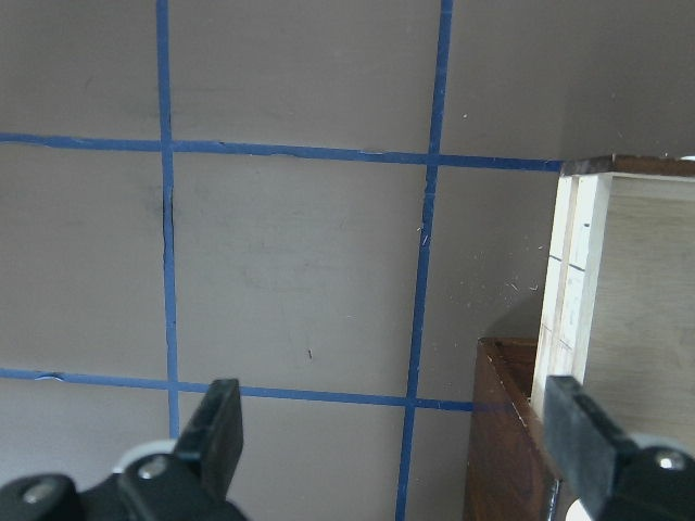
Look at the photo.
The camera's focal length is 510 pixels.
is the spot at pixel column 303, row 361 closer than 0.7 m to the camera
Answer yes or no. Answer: yes
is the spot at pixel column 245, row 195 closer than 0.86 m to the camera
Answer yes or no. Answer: yes
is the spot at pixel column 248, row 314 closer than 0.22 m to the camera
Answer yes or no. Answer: no
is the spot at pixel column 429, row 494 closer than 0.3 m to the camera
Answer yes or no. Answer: no
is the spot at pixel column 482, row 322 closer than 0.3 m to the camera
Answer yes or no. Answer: no
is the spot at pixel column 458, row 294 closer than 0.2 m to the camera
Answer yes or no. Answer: no
